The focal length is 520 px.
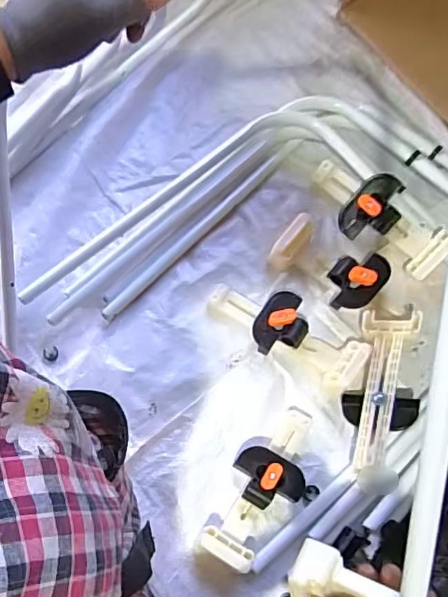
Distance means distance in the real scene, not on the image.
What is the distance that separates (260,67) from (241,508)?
2.090 ft

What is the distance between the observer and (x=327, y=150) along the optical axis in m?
0.815

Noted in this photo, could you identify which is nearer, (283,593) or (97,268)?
(283,593)

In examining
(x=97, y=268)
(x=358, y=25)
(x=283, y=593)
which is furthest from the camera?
(x=358, y=25)

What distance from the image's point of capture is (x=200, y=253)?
725mm

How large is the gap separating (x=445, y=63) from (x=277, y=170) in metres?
0.376

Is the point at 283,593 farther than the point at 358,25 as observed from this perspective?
No

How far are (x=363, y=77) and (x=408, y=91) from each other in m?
0.065

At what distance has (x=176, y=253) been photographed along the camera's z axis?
2.357 feet

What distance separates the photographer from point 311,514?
0.579 m

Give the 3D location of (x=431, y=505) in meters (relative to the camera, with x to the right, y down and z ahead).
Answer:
(0.142, 0.148, 0.372)

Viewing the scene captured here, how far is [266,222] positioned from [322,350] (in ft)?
0.646

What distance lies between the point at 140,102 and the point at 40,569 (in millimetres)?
726

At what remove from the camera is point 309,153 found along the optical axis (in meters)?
0.818

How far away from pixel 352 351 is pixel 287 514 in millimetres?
210

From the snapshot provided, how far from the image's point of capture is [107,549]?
0.221 m

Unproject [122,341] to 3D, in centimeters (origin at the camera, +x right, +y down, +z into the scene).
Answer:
(-13.1, 5.7, 64.5)

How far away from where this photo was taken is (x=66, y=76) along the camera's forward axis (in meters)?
0.745

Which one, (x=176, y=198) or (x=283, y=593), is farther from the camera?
(x=176, y=198)

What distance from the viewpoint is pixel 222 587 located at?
536mm

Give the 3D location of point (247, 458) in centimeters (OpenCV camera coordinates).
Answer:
(2.4, 18.4, 57.6)

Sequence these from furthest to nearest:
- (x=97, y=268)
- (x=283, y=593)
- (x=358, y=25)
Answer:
(x=358, y=25) → (x=97, y=268) → (x=283, y=593)

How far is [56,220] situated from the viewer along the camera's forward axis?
68.8cm
